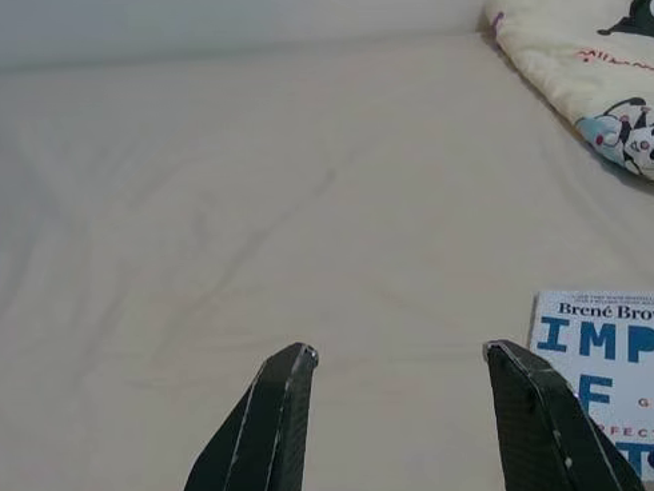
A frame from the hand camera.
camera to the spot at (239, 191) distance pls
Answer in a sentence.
From the lens, the spot at (239, 191) is about 66.1cm away.
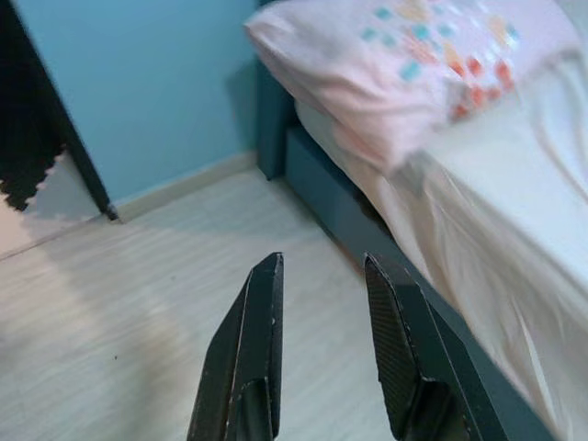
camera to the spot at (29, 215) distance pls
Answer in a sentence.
From the lens, the spot at (29, 215) is about 100.3cm away.
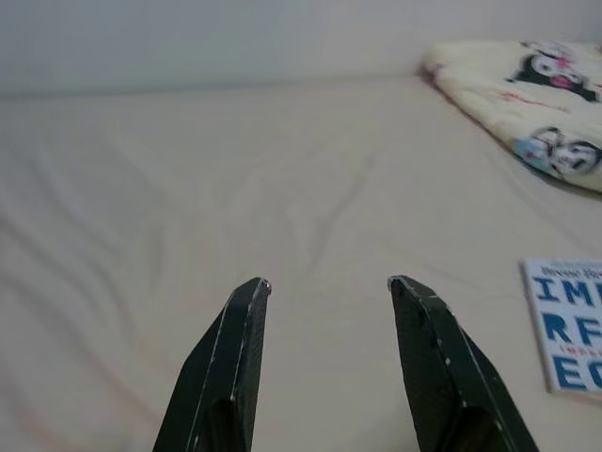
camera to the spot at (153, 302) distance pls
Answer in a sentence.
From the lens, the spot at (153, 302) is about 46.0cm away.
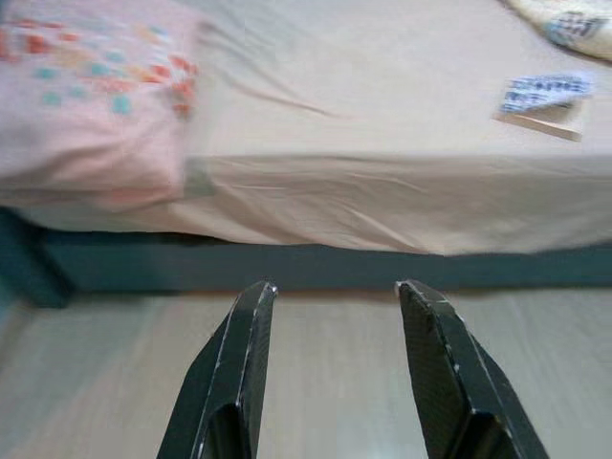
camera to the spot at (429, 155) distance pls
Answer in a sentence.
From the lens, the spot at (429, 155) is about 70.4cm away.
